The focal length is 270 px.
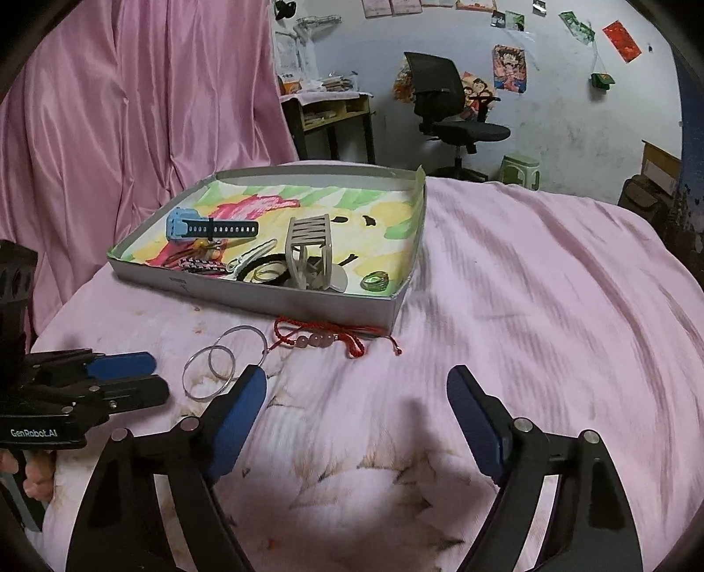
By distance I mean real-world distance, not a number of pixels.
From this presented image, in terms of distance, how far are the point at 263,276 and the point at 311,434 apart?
0.150 m

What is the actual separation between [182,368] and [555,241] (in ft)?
1.270

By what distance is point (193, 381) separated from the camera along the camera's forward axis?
0.504 ft

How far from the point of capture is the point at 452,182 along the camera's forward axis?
43.0 centimetres

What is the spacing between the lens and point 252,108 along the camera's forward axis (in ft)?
2.496

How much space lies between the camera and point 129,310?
0.197 meters

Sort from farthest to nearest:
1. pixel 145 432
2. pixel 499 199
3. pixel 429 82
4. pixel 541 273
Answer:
pixel 429 82
pixel 499 199
pixel 541 273
pixel 145 432

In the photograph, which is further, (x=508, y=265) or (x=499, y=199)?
(x=499, y=199)

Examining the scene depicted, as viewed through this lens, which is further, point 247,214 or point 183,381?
point 247,214

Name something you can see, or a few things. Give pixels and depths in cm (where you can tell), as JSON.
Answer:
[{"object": "office chair", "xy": [445, 106], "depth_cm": 125.6}, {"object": "beige slatted rack", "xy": [308, 251]}, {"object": "grey tray", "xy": [282, 299], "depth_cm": 17.5}, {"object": "green ring", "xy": [375, 282]}]

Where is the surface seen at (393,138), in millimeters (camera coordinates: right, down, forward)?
(294, -1186, 1762)

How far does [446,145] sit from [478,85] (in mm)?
555

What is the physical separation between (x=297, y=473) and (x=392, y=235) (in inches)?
8.77

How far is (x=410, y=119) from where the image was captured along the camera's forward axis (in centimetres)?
163.0

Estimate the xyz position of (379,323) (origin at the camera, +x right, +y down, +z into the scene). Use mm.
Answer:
(16, 17, 169)

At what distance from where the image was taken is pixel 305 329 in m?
0.179

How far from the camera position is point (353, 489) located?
0.316 feet

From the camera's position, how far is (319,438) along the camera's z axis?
112 mm
